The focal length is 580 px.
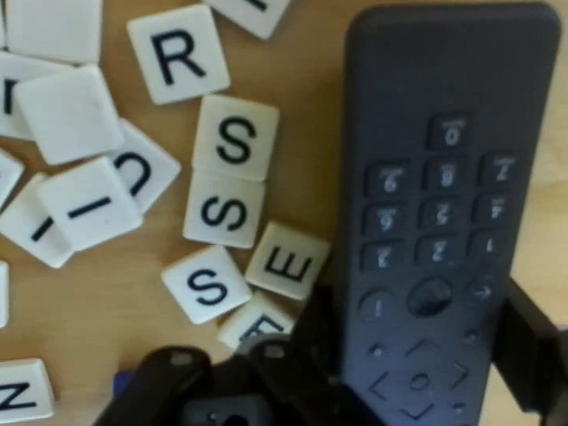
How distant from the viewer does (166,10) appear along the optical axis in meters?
0.138

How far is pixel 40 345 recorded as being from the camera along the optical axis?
173mm

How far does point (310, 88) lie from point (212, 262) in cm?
5.5

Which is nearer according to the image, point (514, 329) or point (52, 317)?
point (514, 329)

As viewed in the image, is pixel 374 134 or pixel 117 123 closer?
pixel 374 134

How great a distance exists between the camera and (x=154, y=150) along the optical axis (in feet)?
0.487

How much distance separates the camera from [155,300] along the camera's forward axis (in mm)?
170

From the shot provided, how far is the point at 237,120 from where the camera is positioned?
0.147 m

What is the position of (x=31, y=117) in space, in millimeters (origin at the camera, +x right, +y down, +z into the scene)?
(-59, -22, 140)

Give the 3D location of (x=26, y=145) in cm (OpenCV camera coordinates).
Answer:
(-6.4, -1.7, 14.8)

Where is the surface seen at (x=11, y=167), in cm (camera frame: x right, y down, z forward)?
(-6.7, -1.1, 14.8)

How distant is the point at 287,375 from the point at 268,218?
57mm

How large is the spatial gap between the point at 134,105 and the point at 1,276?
6.1 cm

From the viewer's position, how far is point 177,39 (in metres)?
0.138

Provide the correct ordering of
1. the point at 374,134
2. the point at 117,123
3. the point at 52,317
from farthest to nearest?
the point at 52,317 → the point at 117,123 → the point at 374,134

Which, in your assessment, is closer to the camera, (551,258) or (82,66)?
(82,66)

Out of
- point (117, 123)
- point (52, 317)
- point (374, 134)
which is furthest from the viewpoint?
point (52, 317)

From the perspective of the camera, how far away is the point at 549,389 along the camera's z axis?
121mm

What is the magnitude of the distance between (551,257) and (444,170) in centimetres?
7.0

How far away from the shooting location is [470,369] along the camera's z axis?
5.97 inches

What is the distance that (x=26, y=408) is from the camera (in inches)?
7.09

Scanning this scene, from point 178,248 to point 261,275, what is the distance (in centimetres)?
2.4
